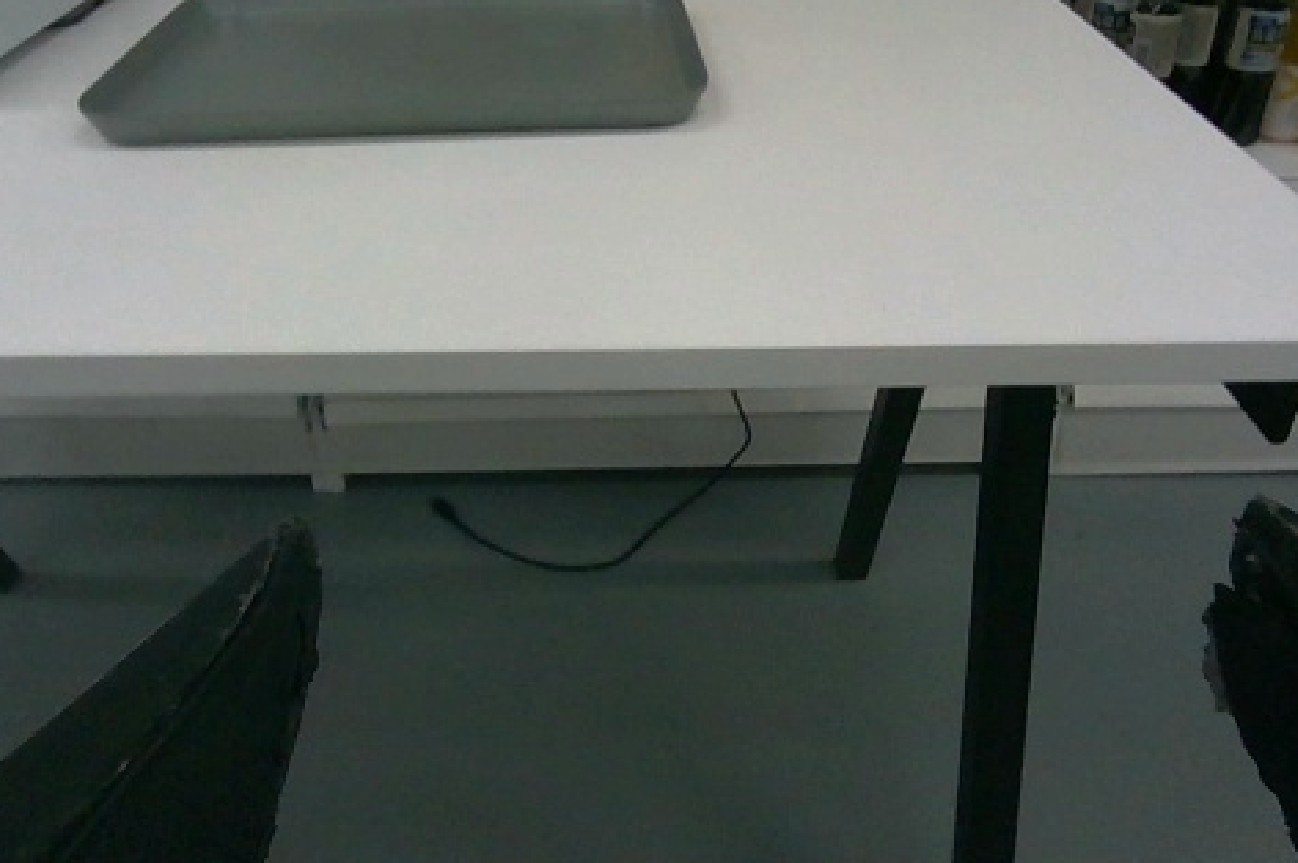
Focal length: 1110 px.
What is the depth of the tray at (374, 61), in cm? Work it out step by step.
Actual size ≈ 36.1 cm
Edge pixels: (110, 70), (698, 50)
Size in the image = √((698 − 110)² + (70 − 50)²) = 588 px
Distance from the camera = focal length × actual size ÷ size in the image = 1110 × 36.1 ÷ 588 = 68.1 cm
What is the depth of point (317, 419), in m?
1.415
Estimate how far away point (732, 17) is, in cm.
82.5
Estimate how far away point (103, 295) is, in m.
0.466
